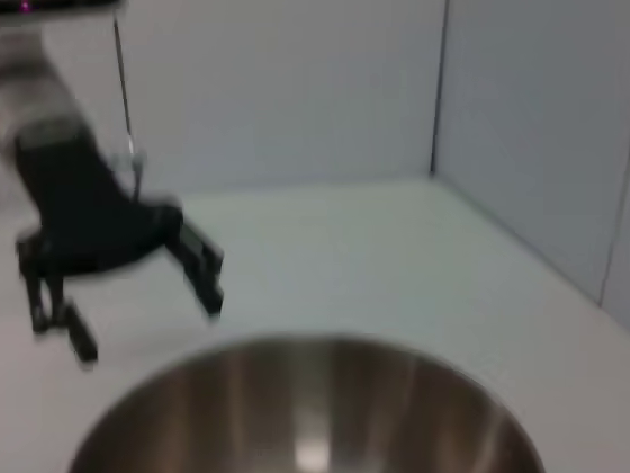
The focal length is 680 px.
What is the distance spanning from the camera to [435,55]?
887 millimetres

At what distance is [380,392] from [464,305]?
246mm

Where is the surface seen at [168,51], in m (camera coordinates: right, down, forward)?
(-0.169, -0.213, 0.791)

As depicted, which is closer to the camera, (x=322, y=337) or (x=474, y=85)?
(x=322, y=337)

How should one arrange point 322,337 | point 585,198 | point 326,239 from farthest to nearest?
1. point 326,239
2. point 585,198
3. point 322,337

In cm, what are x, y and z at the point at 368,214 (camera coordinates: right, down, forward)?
(6.4, -2.6, 81.4)

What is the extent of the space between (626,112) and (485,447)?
1.100 ft

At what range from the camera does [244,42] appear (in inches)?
31.85

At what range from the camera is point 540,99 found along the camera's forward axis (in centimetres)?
67.5

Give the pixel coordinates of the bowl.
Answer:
[306,407]

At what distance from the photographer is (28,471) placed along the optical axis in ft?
1.41

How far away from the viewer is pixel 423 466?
0.38 m

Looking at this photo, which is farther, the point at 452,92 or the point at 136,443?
the point at 452,92

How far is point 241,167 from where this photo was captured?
87.6 centimetres

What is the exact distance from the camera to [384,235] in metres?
0.76

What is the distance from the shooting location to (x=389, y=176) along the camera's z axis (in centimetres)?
94.0

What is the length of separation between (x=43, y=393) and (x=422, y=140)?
0.61 metres

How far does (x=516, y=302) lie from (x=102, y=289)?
0.38 metres
